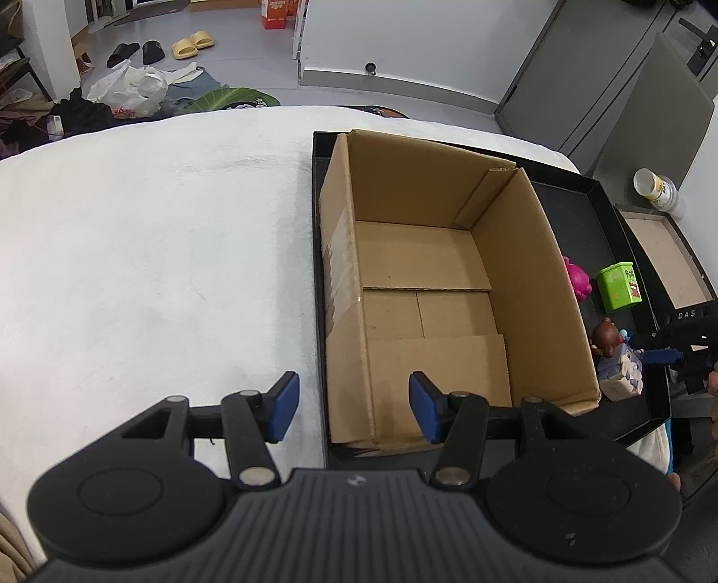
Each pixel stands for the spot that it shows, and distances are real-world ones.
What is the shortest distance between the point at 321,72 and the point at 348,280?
51.25 inches

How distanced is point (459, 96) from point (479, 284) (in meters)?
1.365

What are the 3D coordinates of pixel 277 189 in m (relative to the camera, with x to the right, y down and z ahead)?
(-0.076, -0.106, 0.305)

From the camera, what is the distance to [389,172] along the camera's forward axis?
24.6cm

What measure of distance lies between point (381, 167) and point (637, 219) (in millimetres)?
638

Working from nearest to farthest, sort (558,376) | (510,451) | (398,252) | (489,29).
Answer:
(558,376) → (510,451) → (398,252) → (489,29)

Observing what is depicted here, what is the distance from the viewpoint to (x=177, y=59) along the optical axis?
3.613 feet

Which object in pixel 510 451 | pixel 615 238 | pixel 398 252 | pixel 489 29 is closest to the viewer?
pixel 510 451

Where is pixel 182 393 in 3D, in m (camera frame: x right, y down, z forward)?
(-0.126, 0.068, 0.214)

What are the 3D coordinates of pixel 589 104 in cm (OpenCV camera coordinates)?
(82.7, -68.8, 81.1)

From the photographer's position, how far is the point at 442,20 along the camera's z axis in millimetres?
918

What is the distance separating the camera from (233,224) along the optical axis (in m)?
0.281

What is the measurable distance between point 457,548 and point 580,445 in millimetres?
42

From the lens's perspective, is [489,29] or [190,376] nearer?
[190,376]

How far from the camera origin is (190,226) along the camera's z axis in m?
0.272

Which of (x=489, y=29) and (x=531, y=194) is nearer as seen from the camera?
(x=531, y=194)

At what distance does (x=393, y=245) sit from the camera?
28.8 centimetres

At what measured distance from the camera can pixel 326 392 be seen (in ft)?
0.714

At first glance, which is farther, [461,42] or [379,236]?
[461,42]

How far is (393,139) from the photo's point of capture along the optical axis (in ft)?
0.721

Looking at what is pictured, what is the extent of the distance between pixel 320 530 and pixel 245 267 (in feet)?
0.807

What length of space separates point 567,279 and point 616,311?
23.1 cm

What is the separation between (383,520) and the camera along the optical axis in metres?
0.048
